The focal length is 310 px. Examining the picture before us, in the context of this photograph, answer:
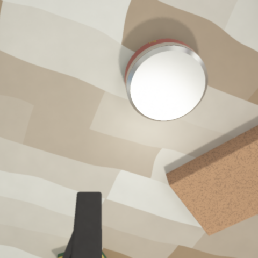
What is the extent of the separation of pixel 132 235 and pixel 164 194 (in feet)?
0.313

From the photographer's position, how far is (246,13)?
1.070ft

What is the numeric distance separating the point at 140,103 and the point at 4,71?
0.154m

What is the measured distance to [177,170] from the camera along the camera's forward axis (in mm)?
417

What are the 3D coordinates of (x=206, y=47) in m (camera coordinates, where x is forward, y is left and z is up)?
(0.340, -0.083, 0.088)

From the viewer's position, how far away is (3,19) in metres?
0.304

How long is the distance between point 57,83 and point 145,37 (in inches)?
4.31

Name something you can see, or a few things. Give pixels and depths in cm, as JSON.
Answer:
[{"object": "can", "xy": [165, 80], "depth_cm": 31.8}]

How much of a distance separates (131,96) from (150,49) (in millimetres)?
51

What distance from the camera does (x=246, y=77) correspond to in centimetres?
36.3

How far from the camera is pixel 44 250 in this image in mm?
487

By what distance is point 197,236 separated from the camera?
49.8 centimetres

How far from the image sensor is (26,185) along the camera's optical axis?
41.6 centimetres

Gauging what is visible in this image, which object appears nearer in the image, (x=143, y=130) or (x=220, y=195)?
(x=143, y=130)

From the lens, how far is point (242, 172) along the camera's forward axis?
40.4cm

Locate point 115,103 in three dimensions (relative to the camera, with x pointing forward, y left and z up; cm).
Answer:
(36.5, 1.6, 3.0)
